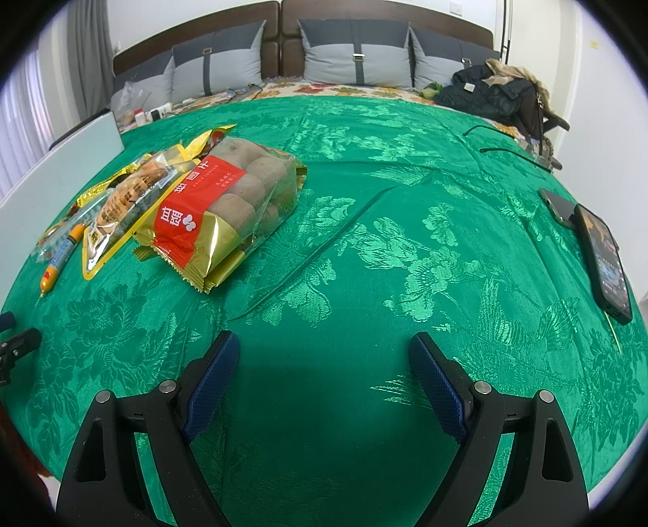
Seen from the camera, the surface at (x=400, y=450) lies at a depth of 8.4 cm.
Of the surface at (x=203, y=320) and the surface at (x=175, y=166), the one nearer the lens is the surface at (x=203, y=320).
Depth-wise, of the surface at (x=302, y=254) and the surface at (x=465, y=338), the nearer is the surface at (x=465, y=338).
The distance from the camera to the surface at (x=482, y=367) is 10.6 cm.
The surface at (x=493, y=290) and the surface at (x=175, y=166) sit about 26.5 cm from each other.
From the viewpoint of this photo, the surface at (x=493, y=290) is 13.6 cm away.
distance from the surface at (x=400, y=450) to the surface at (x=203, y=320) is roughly 12.1 cm
